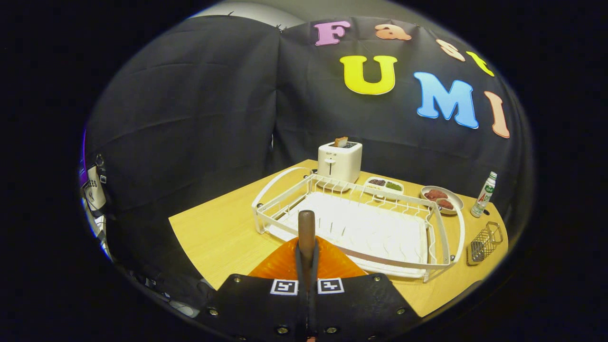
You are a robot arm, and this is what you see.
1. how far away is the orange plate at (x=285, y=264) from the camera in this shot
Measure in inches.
Close to 3.6in.
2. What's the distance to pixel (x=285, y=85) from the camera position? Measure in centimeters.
I'd say 86.3cm.
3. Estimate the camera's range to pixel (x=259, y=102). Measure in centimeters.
The depth is 82.1cm.
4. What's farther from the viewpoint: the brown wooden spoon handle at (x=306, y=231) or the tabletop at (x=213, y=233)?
The tabletop is the more distant one.
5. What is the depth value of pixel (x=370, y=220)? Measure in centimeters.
I'd say 36.3cm.
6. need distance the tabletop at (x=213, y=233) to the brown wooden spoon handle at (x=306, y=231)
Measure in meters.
I'd say 0.301m.
